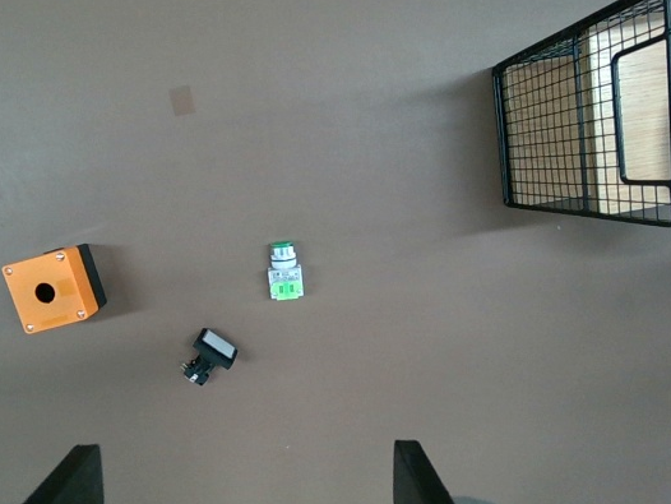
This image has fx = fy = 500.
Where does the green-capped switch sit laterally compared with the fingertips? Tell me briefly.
Probably 0.013m to the right.

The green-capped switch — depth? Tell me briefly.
Maybe 0.553m.

